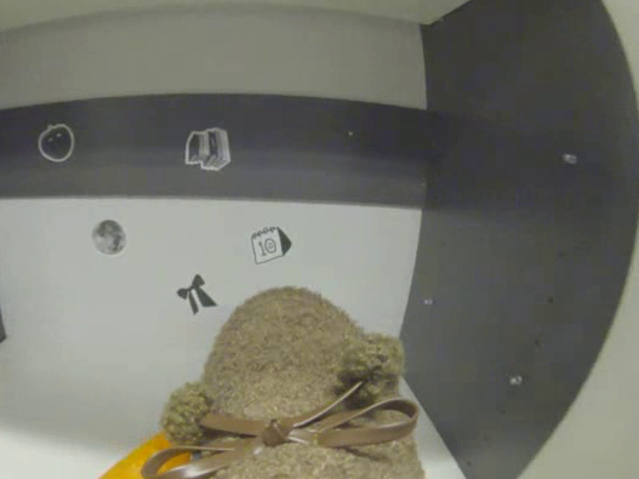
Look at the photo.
Question: Taking depth into account, what's the distance between point (x=398, y=61) and point (x=3, y=329)?
A. 58.9 cm
B. 30.0 cm
Answer: A. 58.9 cm

Question: Taking depth into account, what's the distance between point (x=486, y=200) and point (x=371, y=103)?
A. 35.6 cm
B. 17.2 cm
Answer: B. 17.2 cm

Question: Taking depth into account, what's the distance between point (x=58, y=258) and point (x=147, y=34)?
A. 65.4 cm
B. 29.8 cm
Answer: B. 29.8 cm

